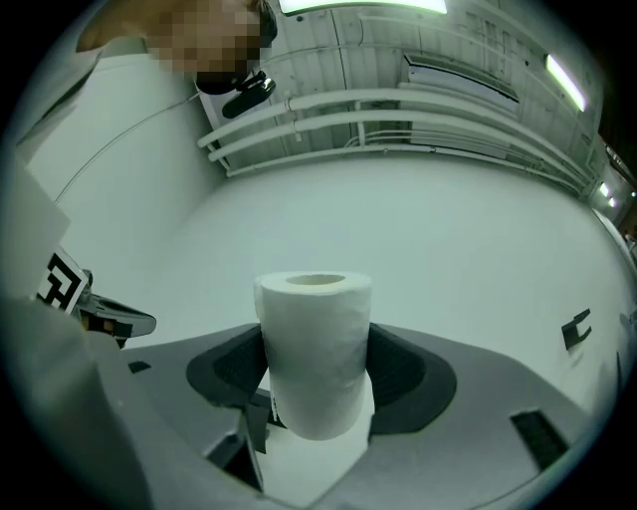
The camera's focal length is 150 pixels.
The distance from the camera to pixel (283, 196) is 33.5 in.
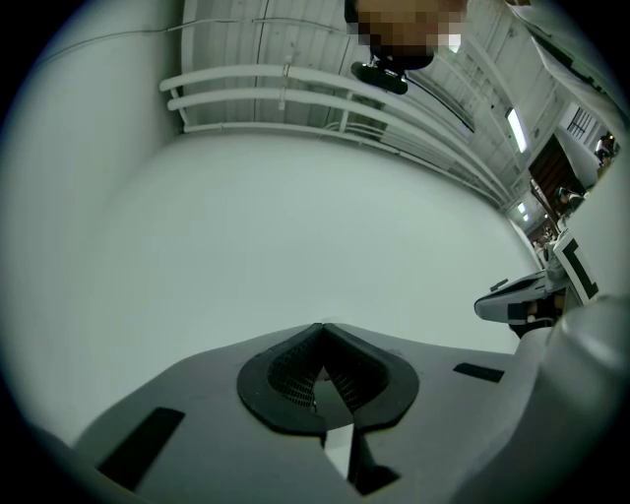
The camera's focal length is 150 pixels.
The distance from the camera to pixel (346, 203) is 36.6 in.
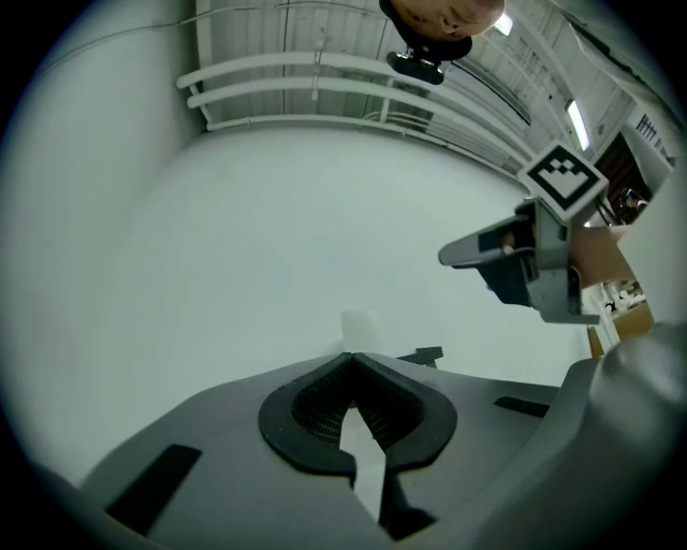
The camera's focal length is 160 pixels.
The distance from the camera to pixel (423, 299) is 16.3 in.
